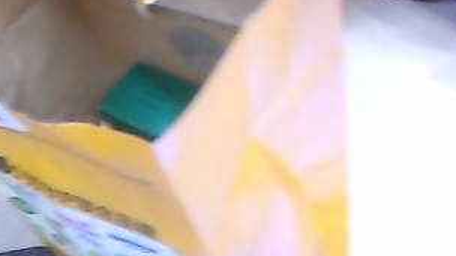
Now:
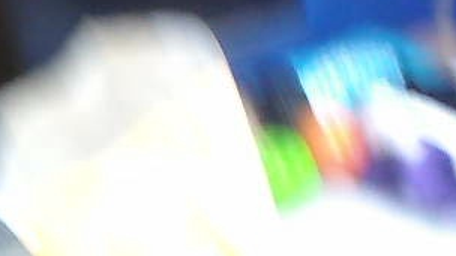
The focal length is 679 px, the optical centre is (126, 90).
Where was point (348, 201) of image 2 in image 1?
[373, 12]
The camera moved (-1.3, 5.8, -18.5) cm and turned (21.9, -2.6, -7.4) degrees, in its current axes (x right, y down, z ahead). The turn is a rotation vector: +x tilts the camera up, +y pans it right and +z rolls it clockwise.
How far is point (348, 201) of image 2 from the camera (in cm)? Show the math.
Match in image 1: (373, 12)
Lens distortion: small
With the camera's turn undone = (373, 12) rotated by (-21.9, 2.6, 7.4) degrees = (410, 314)
Disparity in y = 314 − 201 = 113 px
Pixels from centre = 314 − 90 = 224 px
Depth = (focal length × move down − pixels from centre × move ahead) ÷ disparity = (679 × 5.8 − 224 × (-18.5)) ÷ 113 = (3938.2 − (-4144)) ÷ 113 = 8082.2 ÷ 113 = 71.5 cm
